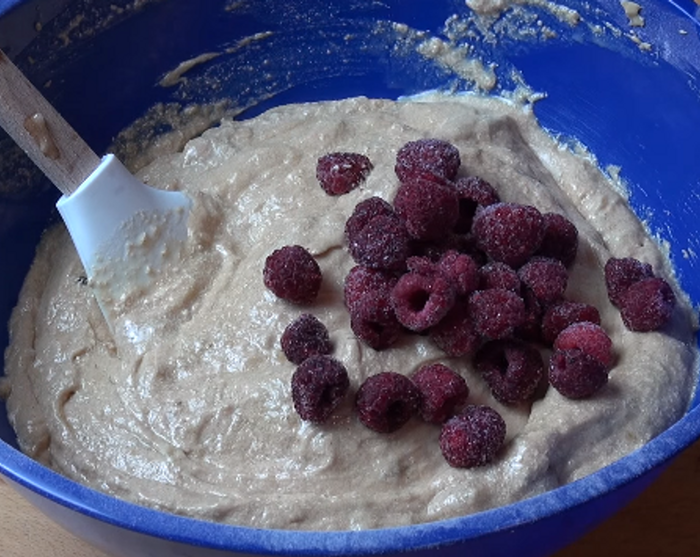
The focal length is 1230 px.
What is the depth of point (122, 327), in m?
0.384
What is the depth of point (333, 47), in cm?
45.2
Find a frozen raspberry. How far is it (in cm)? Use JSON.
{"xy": [509, 232], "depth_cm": 35.9}
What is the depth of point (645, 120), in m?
0.413
